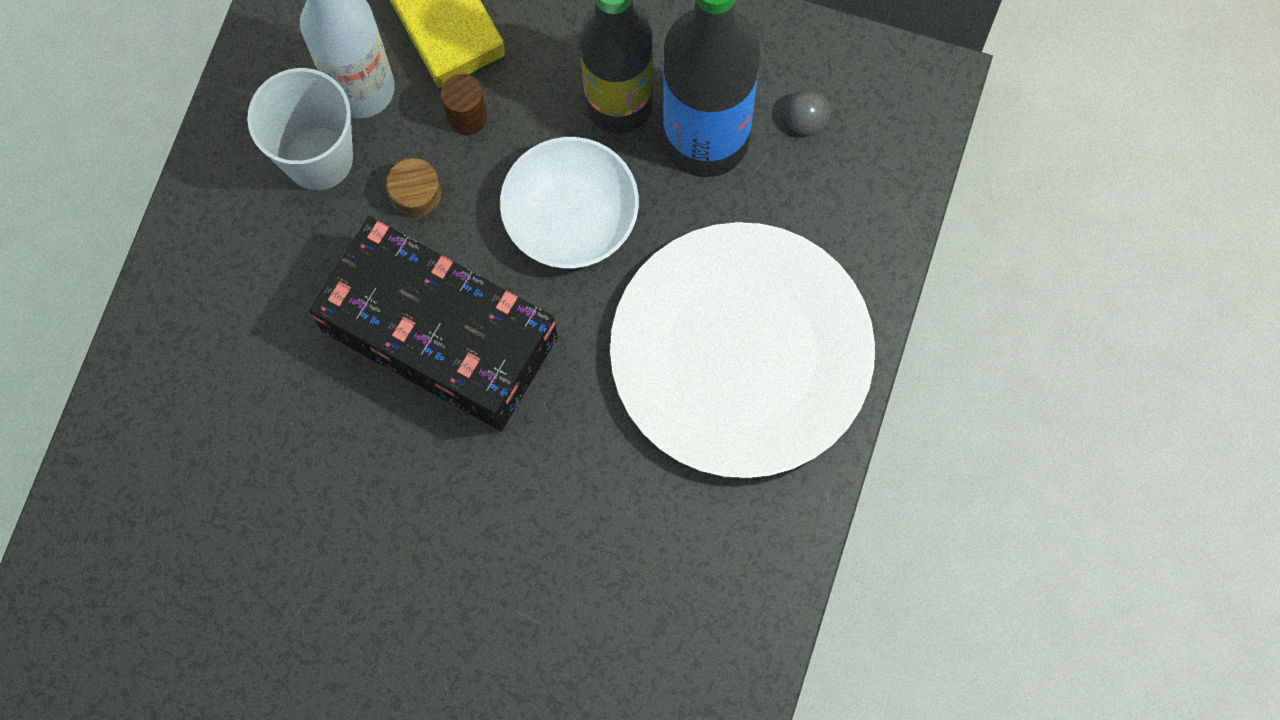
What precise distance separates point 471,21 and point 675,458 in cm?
42.7

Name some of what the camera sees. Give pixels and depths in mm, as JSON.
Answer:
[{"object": "ball", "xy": [807, 111], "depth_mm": 1688}, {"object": "bottle", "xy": [709, 88], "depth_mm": 1529}]

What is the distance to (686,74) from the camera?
1.53 metres

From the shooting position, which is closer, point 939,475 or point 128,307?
point 128,307

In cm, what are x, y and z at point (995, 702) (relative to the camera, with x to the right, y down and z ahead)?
(41.0, 39.5, 225.8)

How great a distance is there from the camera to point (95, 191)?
7.969 feet

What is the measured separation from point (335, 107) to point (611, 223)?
0.26 meters

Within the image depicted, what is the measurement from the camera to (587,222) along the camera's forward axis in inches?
66.94

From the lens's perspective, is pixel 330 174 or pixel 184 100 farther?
pixel 184 100

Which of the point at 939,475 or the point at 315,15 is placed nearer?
the point at 315,15

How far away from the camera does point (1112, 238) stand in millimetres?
2401

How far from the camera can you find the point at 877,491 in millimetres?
2322

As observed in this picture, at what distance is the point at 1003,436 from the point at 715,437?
78.7cm

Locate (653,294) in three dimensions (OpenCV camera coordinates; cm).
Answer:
(1.2, -5.6, 167.2)

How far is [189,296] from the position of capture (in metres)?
1.69

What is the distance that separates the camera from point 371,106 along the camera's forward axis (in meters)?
1.71

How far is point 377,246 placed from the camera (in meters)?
1.63

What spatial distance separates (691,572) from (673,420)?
5.04 inches
